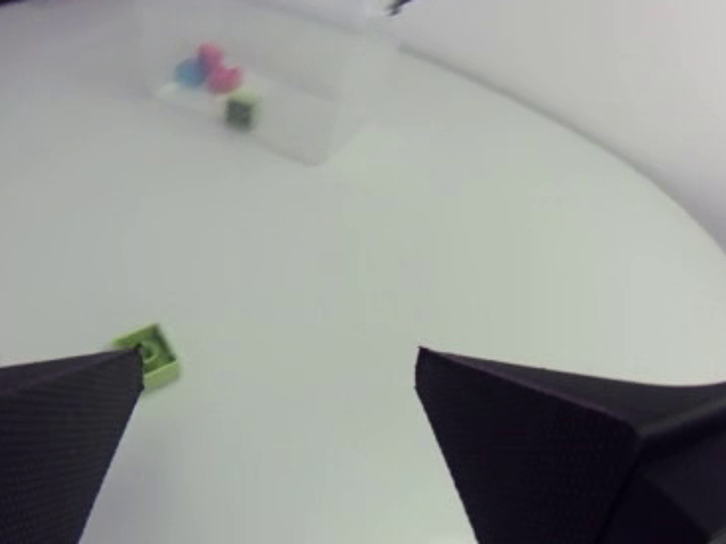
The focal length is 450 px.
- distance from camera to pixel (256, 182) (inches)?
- about 15.3 inches
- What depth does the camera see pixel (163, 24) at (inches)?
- about 14.5 inches
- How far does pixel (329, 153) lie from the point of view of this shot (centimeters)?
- about 41.4 centimeters
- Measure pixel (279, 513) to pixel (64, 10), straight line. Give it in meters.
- about 0.907 meters
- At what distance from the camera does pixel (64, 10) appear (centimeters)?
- about 61.2 centimeters
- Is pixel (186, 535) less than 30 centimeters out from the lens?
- yes
